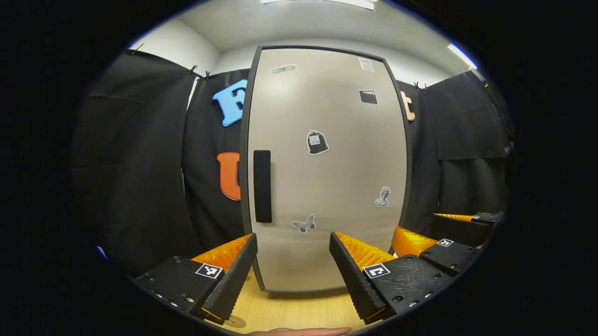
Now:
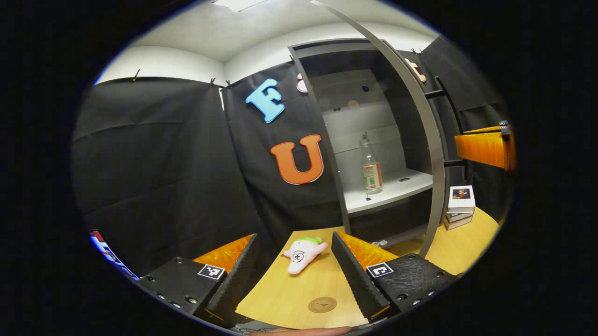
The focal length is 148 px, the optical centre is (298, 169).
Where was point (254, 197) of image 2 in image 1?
[190, 200]
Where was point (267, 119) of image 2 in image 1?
[225, 122]
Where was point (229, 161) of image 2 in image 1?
[174, 157]
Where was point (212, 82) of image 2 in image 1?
[192, 69]
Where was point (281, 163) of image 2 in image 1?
[223, 172]
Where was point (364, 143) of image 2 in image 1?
hidden
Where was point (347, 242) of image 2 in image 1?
on the gripper
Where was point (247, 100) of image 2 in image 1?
[215, 96]
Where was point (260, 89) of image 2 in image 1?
[231, 88]
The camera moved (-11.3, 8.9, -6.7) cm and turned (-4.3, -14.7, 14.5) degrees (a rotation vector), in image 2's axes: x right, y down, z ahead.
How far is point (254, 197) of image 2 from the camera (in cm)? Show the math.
Match in image 1: (190, 200)
Lens distortion: too large to triangulate
Estimated depth: about 102.7 cm
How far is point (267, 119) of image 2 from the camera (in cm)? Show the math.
Match in image 1: (225, 122)
Lens distortion: too large to triangulate
Estimated depth: about 95.1 cm
